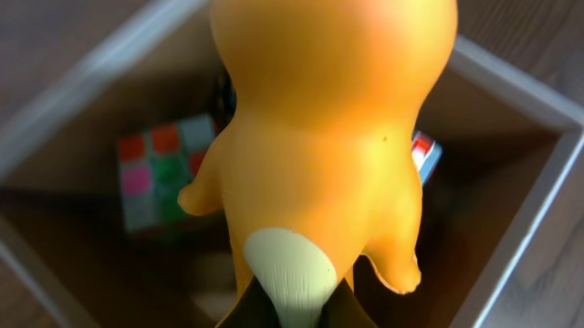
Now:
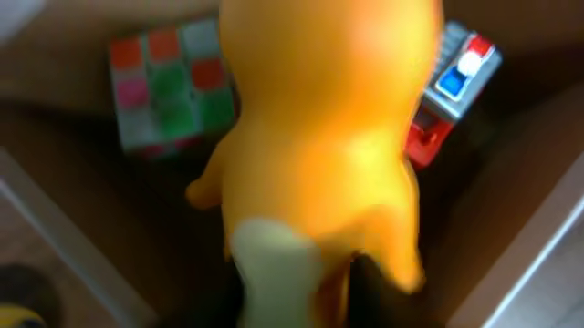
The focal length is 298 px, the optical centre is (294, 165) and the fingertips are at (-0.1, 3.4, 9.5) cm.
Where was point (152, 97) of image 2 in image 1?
[154, 185]
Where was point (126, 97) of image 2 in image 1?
[131, 186]
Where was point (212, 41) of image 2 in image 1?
[207, 135]
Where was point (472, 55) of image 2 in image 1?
[418, 151]
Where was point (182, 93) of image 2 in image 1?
[180, 180]
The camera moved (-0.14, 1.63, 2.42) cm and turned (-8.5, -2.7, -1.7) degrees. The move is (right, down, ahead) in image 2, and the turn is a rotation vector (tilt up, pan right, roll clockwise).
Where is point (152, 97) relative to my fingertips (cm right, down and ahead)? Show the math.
Match in image 1: (154, 185)
Lens distortion: small
With the camera's turn undone = (154, 185) rotated by (8.5, 2.7, 1.7) degrees = (171, 137)
Parallax in y = 137 − 97 = 40 px
Pixels from centre = 137 − 165 = -28 px
Depth = (focal length × move down − pixels from centre × move ahead) ÷ parallax = (298 × 1.63 − (-28) × 2.42) ÷ 40 = (485.74 − (-67.76)) ÷ 40 = 553.5 ÷ 40 = 13.8 cm
Right of the camera = (x − centre x) × depth ÷ focal length = (152 − 294) × 13.8 ÷ 298 = -6.6 cm
Down from the camera = (y − centre y) × depth ÷ focal length = (97 − 165) × 13.8 ÷ 298 = -3.1 cm
From the fingertips = (right, down, depth) − fingertips = (-6.6, -3.1, 13.8) − (-0.1, 3.4, 9.5) = (-6.5, -6.5, 4.3) cm
If I closed now, would that point be between the fingertips? no
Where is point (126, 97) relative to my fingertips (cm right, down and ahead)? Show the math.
Match in image 1: (131, 186)
Lens distortion: small
With the camera's turn undone = (131, 186) rotated by (8.5, 2.7, 1.7) degrees = (149, 137)
Parallax in y = 137 − 97 = 40 px
Pixels from centre = 137 − 165 = -28 px
Depth = (focal length × move down − pixels from centre × move ahead) ÷ parallax = (298 × 1.63 − (-28) × 2.42) ÷ 40 = (485.74 − (-67.76)) ÷ 40 = 553.5 ÷ 40 = 13.8 cm
Right of the camera = (x − centre x) × depth ÷ focal length = (126 − 294) × 13.8 ÷ 298 = -7.8 cm
Down from the camera = (y − centre y) × depth ÷ focal length = (97 − 165) × 13.8 ÷ 298 = -3.1 cm
From the fingertips = (right, down, depth) − fingertips = (-7.8, -3.1, 13.8) − (-0.1, 3.4, 9.5) = (-7.7, -6.5, 4.3) cm
If I closed now, would that point be between the fingertips? no
